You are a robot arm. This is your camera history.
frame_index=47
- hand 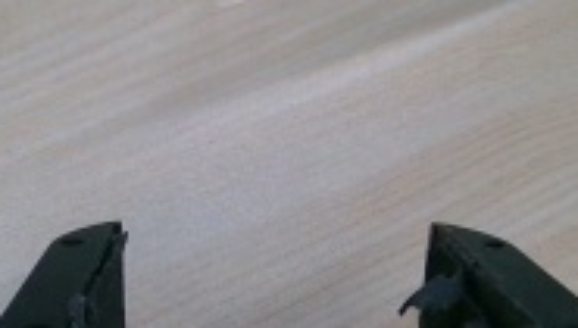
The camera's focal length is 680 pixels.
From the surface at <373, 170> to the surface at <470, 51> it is 4.7cm.
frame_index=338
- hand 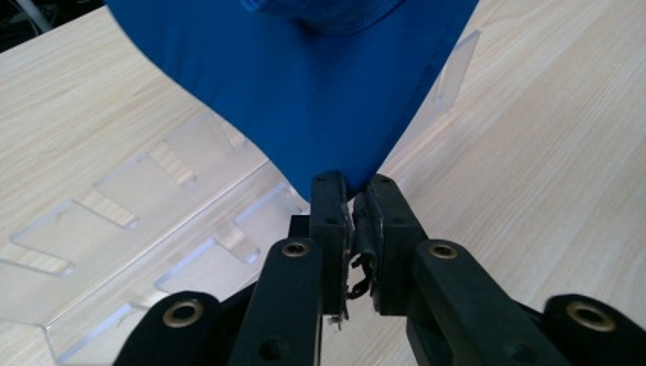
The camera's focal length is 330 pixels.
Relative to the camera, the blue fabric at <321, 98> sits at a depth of 11.1cm.
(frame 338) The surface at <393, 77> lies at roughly 9.3cm from the camera.
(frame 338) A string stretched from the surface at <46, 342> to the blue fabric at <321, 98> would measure 20.6cm.
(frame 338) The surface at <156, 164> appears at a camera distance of 17.3cm.
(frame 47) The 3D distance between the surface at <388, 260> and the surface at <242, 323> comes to 3.4cm.
